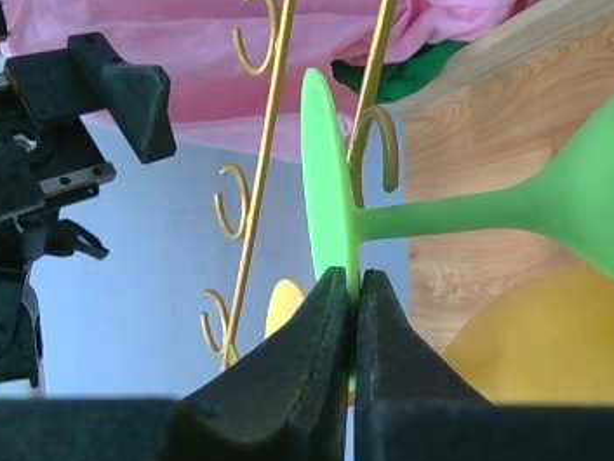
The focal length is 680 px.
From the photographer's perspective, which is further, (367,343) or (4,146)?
(4,146)

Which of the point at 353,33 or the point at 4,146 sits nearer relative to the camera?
the point at 4,146

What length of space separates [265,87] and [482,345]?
0.430m

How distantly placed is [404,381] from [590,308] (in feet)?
0.551

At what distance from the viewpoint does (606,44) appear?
53.6cm

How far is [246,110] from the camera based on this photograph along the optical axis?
2.011 ft

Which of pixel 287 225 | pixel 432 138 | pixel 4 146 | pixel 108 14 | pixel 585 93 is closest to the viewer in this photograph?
pixel 4 146

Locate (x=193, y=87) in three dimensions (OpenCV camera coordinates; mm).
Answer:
(-98, -126, 606)

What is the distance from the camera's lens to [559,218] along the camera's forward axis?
15.5 cm

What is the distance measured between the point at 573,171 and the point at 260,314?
77.2 centimetres

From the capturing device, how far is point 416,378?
0.088 metres

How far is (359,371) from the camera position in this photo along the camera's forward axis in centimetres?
9.1

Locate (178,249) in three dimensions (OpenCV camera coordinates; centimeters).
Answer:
(-16.0, 2.4, 88.4)

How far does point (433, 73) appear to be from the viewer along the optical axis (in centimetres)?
70.2

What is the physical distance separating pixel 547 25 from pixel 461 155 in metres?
0.224

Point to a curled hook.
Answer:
[378,152]

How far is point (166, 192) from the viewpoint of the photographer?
88.3 centimetres

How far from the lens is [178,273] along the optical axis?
34.75 inches
